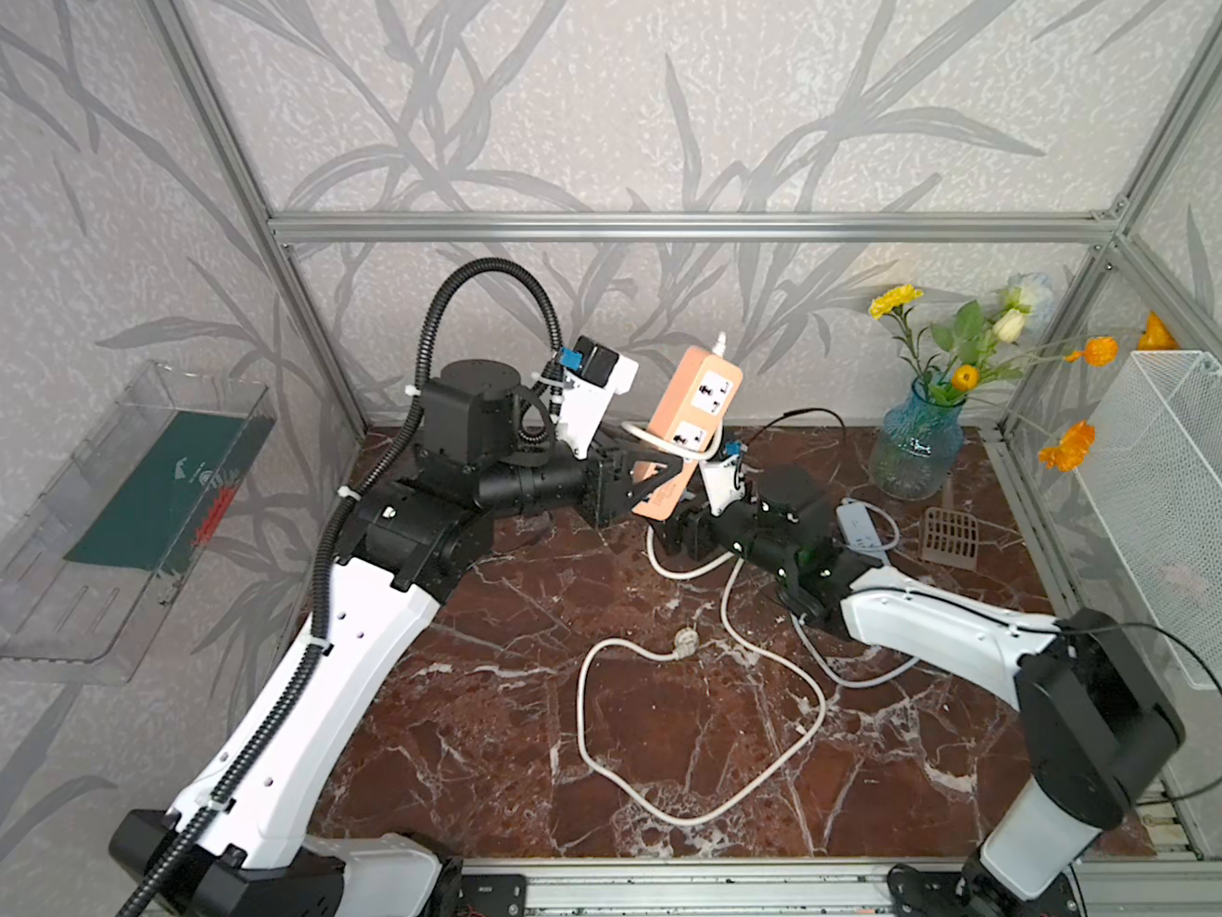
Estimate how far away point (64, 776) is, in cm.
65.9
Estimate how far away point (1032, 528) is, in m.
1.12
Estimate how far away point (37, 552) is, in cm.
62.8
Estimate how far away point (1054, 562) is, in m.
1.08
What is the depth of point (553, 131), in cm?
88.2
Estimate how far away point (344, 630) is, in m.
0.43
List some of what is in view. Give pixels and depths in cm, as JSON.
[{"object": "artificial flower bouquet", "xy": [953, 362], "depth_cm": 102.5}, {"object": "aluminium frame back bar", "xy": [569, 228], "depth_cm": 137.5}, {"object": "green book in tray", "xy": [162, 515], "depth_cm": 68.1}, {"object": "brown slotted plastic scoop", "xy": [951, 535], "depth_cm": 105.1}, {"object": "blue glass vase", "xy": [915, 450], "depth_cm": 104.8}]
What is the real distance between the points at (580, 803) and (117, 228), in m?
0.82
